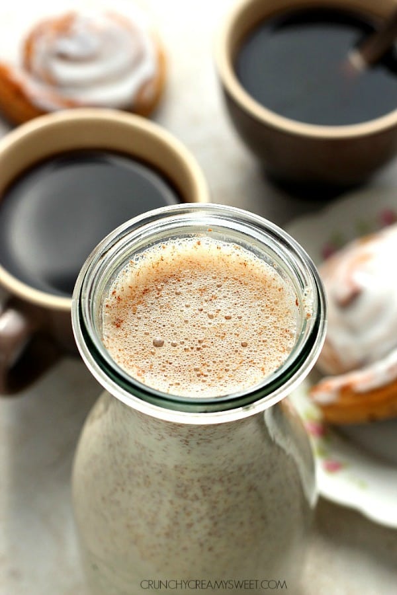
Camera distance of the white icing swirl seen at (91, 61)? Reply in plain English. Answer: The distance between the lens and the white icing swirl seen at (91, 61) is 65.0 cm.
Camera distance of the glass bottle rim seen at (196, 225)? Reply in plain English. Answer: The distance between the lens and the glass bottle rim seen at (196, 225) is 37.7 cm.
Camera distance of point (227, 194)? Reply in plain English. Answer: The distance between the lens and point (227, 194) is 63.8 cm.
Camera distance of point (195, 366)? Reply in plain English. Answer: The distance between the lens and point (195, 366) is 35.6 cm.
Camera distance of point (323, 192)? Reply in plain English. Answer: The distance between the lens and point (323, 192) is 62.8 cm.
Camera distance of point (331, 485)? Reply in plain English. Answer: The distance between the lens and point (331, 485) is 52.4 cm.
